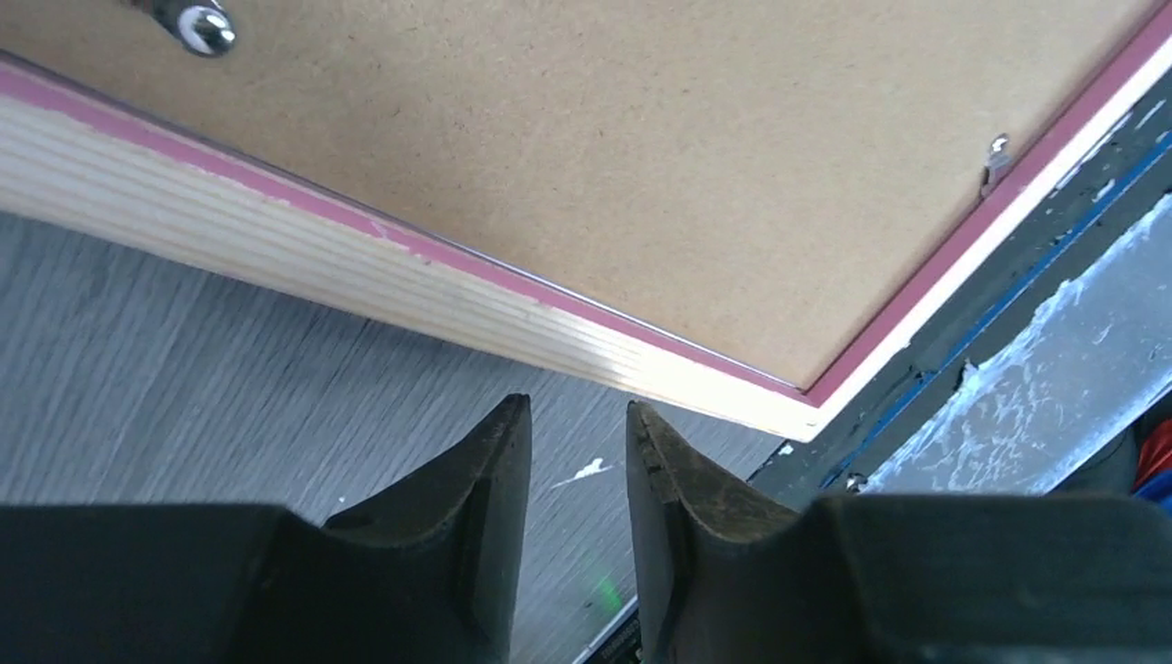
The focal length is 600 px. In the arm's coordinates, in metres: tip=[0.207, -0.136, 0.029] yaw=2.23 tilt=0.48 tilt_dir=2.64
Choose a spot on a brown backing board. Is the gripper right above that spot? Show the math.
Brown backing board: at (705, 158)
Spot straight below the gripper: (554, 375)
Offset right in the image ≈ 0.039 m
Offset up in the image ≈ 0.053 m
Image right, in the arm's axes = (cos(yaw), sin(yaw)) = (cos(2.23), sin(2.23)) = (-0.612, 0.790)
Image up, in the arm's axes = (-sin(yaw), cos(yaw)) = (-0.790, -0.612)
Move = offset right × image right + offset up × image up = 0.039 × (-0.612, 0.790) + 0.053 × (-0.790, -0.612) = (-0.066, -0.002) m
New position = tip + move = (0.207, -0.136) + (-0.066, -0.002) = (0.141, -0.138) m
Distance to move = √((-0.066)² + (-0.002)²) = 0.066 m
Lined up (within 0.02 m)? 0.066 ≥ 0.02, so no
